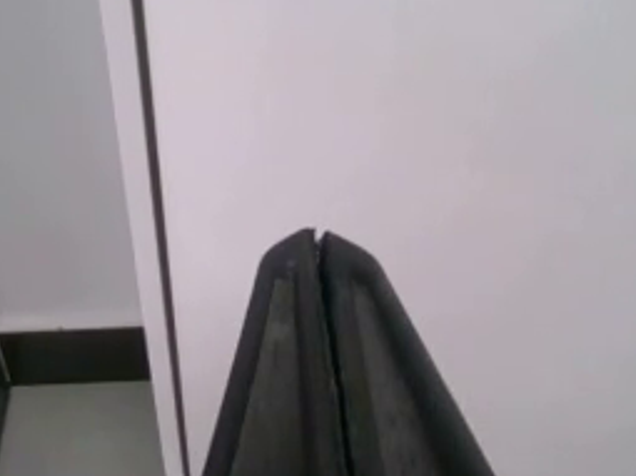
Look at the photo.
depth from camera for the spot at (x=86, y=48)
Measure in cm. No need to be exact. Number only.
62
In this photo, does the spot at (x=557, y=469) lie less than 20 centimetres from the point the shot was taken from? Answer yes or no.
No.
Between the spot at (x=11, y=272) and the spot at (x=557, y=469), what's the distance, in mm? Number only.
521
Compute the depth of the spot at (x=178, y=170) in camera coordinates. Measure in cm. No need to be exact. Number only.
33
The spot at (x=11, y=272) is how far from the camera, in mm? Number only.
758
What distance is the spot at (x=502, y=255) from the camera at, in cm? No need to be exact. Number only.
37
